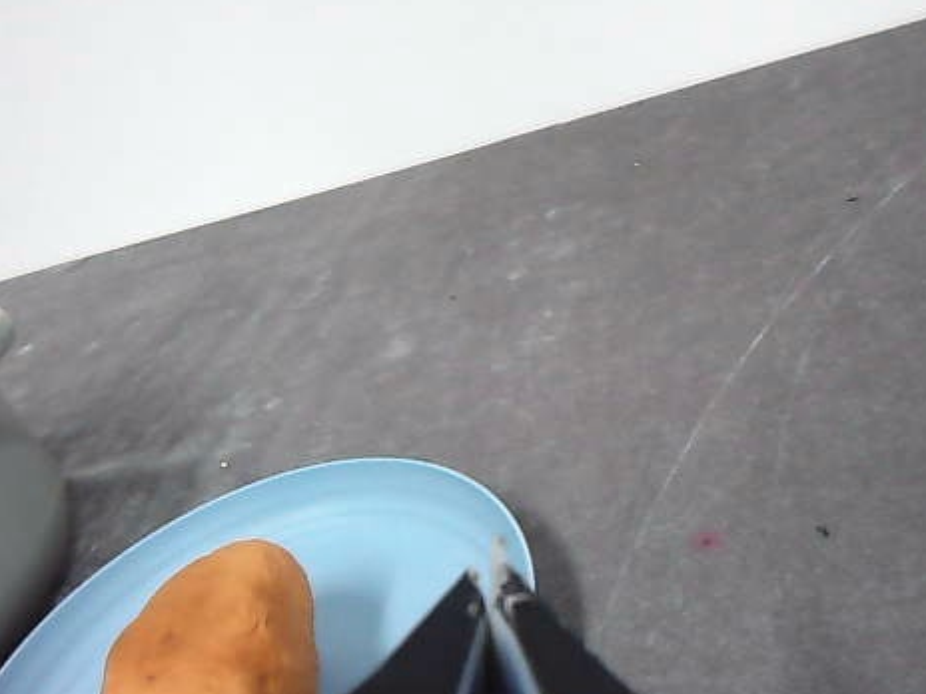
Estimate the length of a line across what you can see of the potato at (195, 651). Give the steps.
Real span ≈ 5.8 cm
Edges: (110, 651), (316, 651)
Span in the image = 316 - 110 = 206 px
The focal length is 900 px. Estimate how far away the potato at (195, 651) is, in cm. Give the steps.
Depth = focal length · real span / span in the image = 900 · 5.8 / 206 = 25.3 cm
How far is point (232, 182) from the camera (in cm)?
81.3
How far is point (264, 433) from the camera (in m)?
0.464
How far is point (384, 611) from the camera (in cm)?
31.9
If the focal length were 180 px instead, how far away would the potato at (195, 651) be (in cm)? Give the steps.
Depth = focal length · real span / span in the image = 180 · 5.8 / 206 = 5.1 cm
